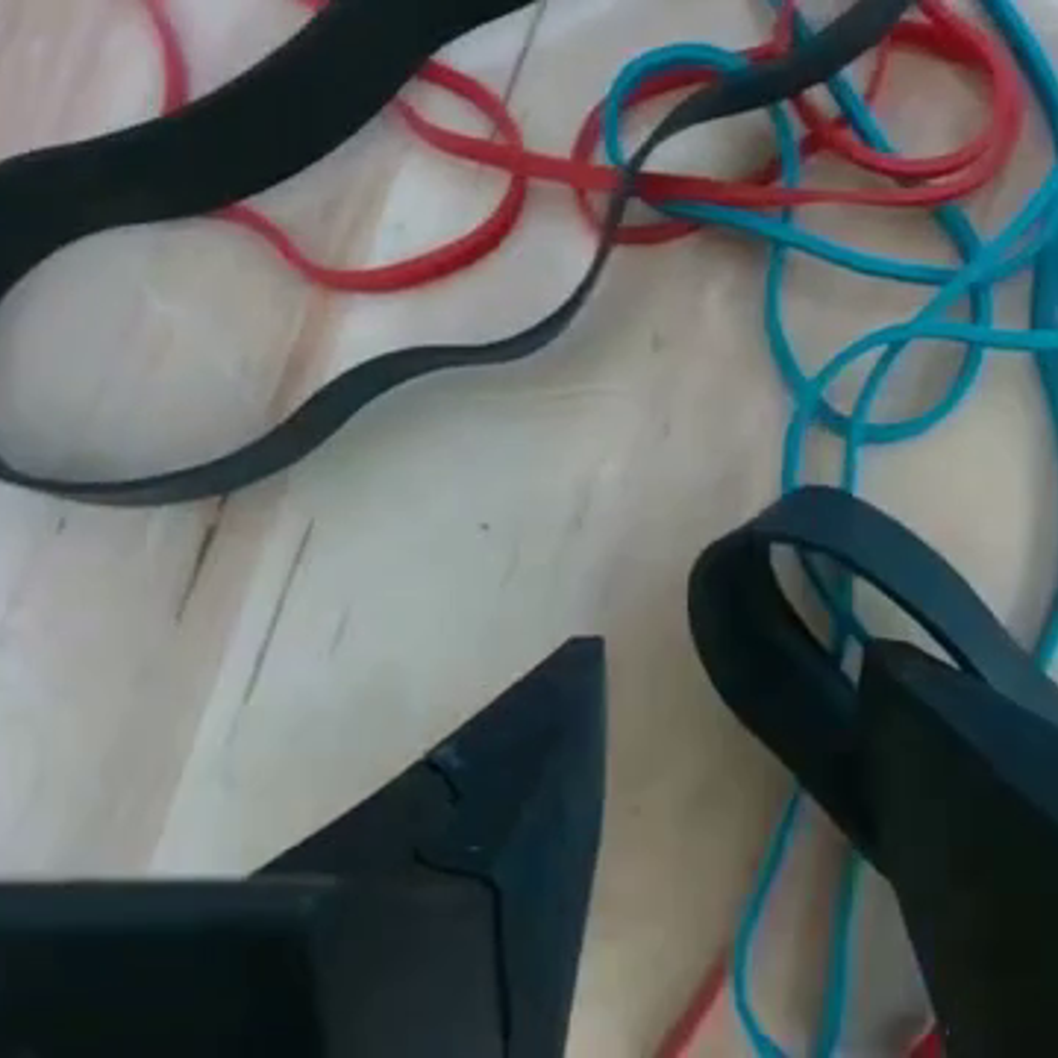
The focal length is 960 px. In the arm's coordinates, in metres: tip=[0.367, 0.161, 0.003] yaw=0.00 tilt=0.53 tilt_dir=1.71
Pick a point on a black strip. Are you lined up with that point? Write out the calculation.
Black strip: pixel (166, 171)
Spot straight below the gripper: (750, 687)
Error right in the image ≈ -0.077 m
Error up in the image ≈ 0.069 m
Image right, in the arm's axes = (cos(yaw), sin(yaw)) = (cos(0.00), sin(0.00)) = (1.000, 0.000)
Image up, in the arm's axes = (-sin(yaw), cos(yaw)) = (0.000, 1.000)
Move = error right * image right + error up * image up = -0.077 * (1.000, 0.000) + 0.069 * (0.000, 1.000) = (-0.077, 0.069) m
Target = tip + move = (0.367, 0.161) + (-0.077, 0.069) = (0.290, 0.230) m
Length of the move = sqrt((-0.077)^2 + 0.069^2) = 0.103 m
Lined up (within 0.02 m)? 0.103 >= 0.02, so no
